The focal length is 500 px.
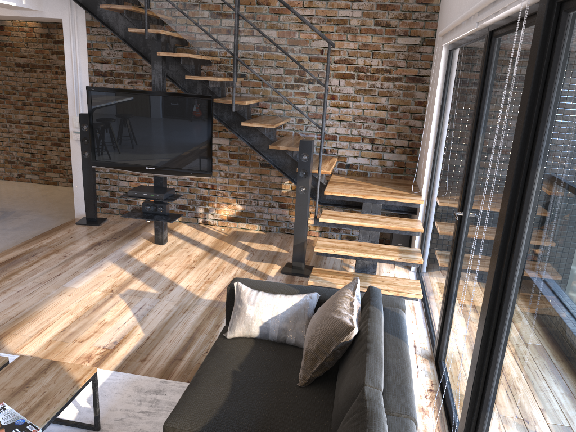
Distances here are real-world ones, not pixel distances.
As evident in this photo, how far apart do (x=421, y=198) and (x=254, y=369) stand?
266 centimetres

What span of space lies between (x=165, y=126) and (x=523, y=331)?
3.64m

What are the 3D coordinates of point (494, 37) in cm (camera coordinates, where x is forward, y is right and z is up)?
(264, 109, 98)

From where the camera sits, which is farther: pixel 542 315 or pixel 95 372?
pixel 95 372

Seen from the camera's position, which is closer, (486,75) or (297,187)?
(486,75)

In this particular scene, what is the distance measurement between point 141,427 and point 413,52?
4.12 metres

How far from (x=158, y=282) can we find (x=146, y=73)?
2.49 metres

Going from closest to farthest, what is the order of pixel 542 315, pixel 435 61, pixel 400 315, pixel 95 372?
1. pixel 542 315
2. pixel 95 372
3. pixel 400 315
4. pixel 435 61

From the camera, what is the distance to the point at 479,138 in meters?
2.79

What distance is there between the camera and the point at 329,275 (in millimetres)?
4066

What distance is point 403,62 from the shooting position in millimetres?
4936

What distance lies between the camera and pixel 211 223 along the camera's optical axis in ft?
18.9

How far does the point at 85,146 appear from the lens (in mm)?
5335

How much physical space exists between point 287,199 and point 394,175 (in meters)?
1.19

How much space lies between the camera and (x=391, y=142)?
204 inches

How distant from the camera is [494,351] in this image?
200 centimetres

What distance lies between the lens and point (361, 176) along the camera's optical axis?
5271mm

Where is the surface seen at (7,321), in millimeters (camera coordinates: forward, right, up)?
(3412, -1922, -669)

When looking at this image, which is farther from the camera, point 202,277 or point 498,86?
point 202,277

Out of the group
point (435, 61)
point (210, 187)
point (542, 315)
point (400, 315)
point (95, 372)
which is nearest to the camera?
point (542, 315)

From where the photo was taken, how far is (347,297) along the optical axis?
8.01 ft

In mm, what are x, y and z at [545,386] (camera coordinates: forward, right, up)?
(1496, 774, -489)

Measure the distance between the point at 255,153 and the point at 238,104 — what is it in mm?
1022
